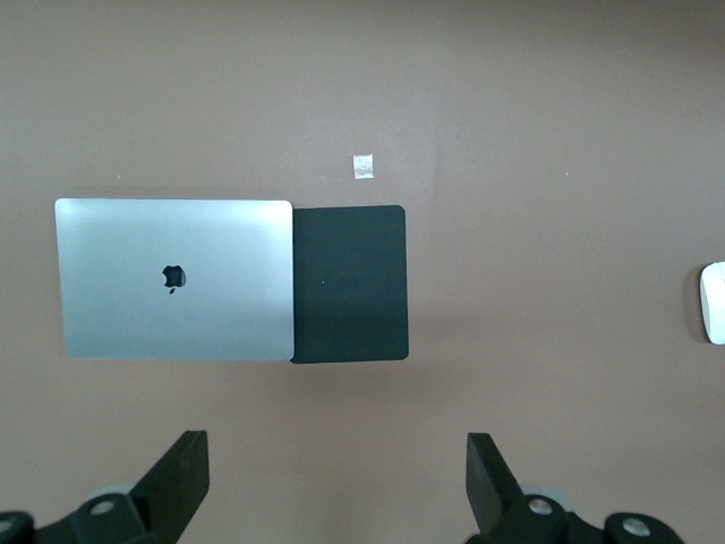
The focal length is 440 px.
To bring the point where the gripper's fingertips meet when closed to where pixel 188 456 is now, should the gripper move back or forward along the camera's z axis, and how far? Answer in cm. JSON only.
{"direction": "back", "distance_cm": 2.9}

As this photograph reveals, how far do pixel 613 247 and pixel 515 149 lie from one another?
18.6cm

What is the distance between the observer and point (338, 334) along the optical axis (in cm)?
58.8

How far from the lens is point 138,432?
1.985 ft

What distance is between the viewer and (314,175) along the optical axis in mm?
565

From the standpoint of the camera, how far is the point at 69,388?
23.49 inches

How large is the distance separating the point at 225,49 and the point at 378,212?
0.914 feet

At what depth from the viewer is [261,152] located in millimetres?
561

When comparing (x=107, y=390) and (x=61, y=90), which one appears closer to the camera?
(x=61, y=90)

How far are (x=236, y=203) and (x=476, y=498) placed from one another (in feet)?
1.622

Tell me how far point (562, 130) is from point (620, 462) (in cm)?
46.9

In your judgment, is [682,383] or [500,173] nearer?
[500,173]

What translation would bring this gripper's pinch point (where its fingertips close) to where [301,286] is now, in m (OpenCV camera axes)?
(-0.074, -0.050, 0.414)

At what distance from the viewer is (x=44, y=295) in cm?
58.0

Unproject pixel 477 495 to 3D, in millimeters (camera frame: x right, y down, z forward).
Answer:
(33, 66, 131)

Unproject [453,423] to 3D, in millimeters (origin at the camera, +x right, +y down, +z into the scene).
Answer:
(122, 203, 609)

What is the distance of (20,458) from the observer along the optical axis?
1.995 ft

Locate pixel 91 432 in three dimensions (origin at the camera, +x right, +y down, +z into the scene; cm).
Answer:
(-38.2, 21.6, 60.5)

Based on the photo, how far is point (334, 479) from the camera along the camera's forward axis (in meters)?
0.619

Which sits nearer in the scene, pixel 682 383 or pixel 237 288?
pixel 237 288

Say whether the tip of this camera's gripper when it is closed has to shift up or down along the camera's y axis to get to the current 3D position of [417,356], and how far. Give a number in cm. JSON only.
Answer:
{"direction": "down", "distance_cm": 4.6}

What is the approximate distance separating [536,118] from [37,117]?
24.96 inches

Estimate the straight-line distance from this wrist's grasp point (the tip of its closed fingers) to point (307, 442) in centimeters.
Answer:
48.3

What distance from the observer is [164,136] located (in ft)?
1.826

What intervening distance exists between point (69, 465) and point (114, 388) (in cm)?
13.3
